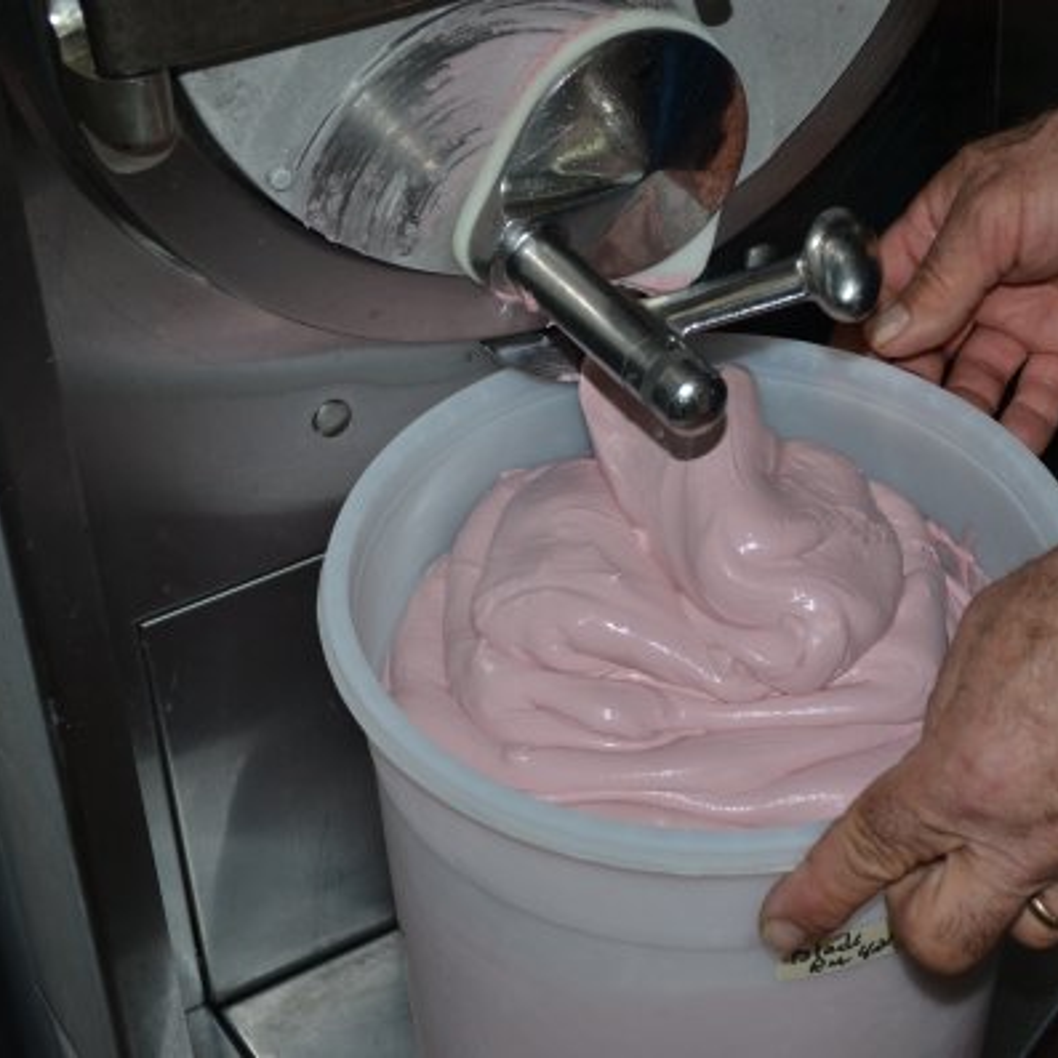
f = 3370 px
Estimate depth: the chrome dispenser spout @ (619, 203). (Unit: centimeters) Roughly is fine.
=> 119
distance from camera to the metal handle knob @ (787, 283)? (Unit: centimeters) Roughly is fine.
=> 117
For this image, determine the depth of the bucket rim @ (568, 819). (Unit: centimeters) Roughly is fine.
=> 112
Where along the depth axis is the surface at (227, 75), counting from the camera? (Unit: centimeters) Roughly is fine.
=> 110
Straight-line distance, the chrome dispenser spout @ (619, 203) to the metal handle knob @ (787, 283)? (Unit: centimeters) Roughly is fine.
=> 7
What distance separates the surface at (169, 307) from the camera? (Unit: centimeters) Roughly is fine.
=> 116
